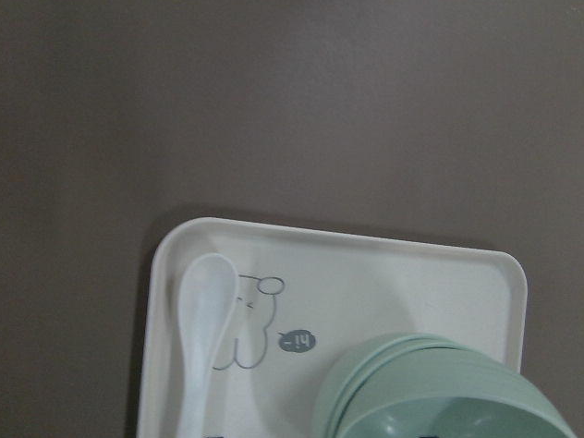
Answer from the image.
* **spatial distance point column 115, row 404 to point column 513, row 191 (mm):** 352
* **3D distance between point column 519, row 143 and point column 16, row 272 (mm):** 395
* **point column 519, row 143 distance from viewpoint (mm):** 381
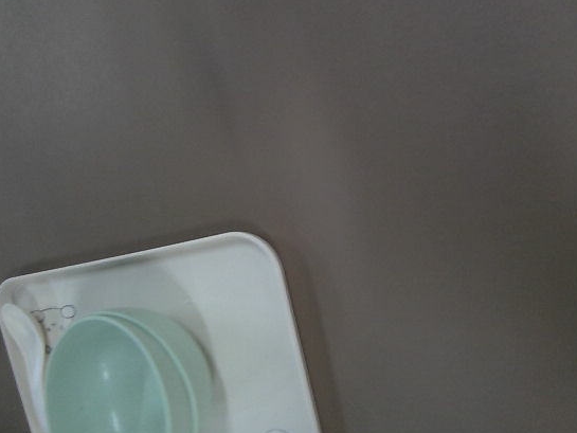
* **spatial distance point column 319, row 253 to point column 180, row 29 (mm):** 189
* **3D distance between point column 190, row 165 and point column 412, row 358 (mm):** 211
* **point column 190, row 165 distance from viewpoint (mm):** 371
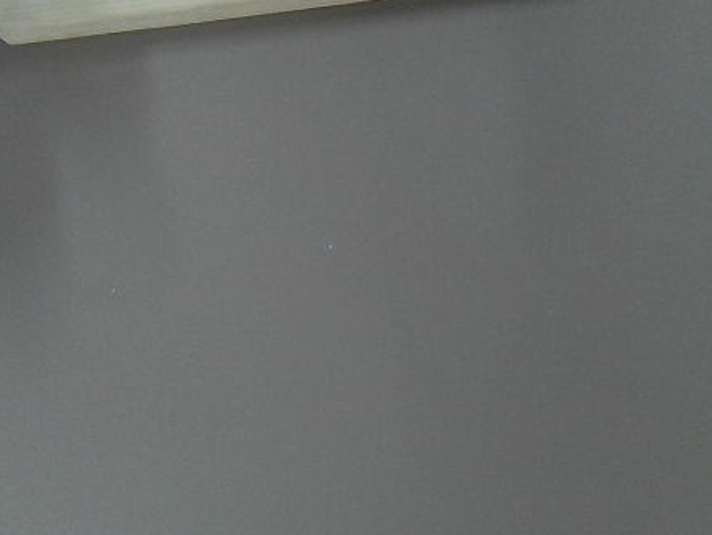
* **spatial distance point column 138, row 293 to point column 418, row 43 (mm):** 168
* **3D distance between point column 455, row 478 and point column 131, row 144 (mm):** 207
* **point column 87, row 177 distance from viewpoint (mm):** 335
